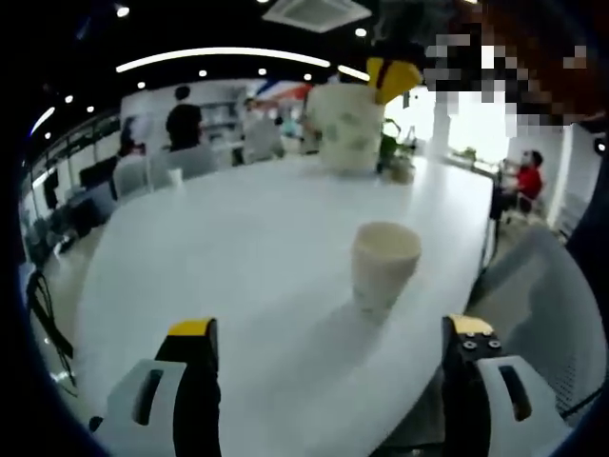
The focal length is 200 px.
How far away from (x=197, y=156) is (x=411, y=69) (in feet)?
4.330

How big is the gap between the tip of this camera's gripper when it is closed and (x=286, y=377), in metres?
0.112

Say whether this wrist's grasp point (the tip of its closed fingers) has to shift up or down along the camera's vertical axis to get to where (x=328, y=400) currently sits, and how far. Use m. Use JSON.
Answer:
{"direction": "down", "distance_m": 0.110}

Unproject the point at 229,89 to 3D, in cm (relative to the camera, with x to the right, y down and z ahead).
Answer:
(-239.3, -363.0, 373.1)

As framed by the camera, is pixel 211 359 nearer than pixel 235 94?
Yes

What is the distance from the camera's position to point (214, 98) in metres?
3.575

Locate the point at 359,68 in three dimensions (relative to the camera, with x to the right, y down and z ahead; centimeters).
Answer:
(92.1, -443.2, 405.6)

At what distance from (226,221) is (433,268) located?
1.544 feet

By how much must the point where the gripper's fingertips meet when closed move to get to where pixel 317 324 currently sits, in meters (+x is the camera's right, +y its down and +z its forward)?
(-0.007, 0.061, 0.107)

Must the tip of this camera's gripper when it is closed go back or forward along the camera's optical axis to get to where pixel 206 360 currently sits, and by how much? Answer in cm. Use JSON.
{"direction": "back", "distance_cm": 6.3}

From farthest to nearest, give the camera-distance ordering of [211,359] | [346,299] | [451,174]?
[451,174] → [346,299] → [211,359]

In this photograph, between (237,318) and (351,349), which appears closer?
(351,349)

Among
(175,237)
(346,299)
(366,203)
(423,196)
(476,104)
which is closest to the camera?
(346,299)

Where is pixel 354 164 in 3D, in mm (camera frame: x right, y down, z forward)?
(28, -65, 181)

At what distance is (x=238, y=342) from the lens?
198mm

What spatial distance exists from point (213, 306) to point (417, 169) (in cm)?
126.3

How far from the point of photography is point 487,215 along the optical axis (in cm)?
56.4

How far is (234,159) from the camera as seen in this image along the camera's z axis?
2.568 m

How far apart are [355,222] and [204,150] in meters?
1.140

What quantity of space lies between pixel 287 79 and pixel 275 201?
6029 mm

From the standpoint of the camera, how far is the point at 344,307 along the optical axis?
0.841 feet

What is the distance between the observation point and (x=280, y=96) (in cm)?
473.8

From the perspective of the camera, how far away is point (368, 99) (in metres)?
0.145

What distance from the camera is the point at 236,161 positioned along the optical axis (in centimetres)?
259.3

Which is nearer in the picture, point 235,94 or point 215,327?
point 215,327

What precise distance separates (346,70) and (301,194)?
5.315m

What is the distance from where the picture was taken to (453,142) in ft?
13.501
